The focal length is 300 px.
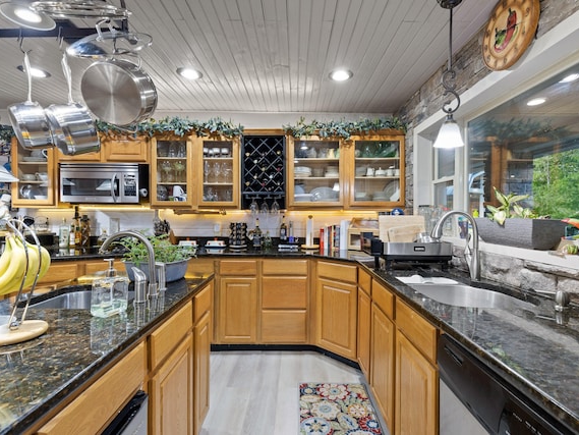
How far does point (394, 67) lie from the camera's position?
248cm

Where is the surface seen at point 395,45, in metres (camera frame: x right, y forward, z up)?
(0.75, 2.14, 1.22)

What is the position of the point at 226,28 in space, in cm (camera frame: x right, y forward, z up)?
(-41, 199, 123)

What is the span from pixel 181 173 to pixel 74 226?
1.40 m

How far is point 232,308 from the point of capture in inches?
117

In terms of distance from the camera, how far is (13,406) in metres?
0.59

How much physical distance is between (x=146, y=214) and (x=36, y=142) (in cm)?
213

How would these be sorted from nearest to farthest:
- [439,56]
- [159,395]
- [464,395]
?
[464,395], [159,395], [439,56]

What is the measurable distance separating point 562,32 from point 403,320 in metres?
1.46

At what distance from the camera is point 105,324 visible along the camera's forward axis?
3.42 feet

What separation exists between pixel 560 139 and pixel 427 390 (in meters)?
1.37

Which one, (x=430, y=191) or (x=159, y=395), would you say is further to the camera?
(x=430, y=191)

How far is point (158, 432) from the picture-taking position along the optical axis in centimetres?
114

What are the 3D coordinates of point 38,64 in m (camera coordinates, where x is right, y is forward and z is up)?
(-2.03, 2.54, 1.24)

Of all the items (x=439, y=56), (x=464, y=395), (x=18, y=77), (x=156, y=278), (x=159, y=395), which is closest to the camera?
(x=464, y=395)

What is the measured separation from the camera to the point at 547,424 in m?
0.61

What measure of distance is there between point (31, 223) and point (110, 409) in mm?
3623

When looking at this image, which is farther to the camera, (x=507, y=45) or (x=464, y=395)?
(x=507, y=45)

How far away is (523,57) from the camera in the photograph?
4.88 feet

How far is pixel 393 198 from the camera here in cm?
327

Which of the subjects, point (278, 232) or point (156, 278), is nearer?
point (156, 278)

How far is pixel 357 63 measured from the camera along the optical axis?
2.41 meters

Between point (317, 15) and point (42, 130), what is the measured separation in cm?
165
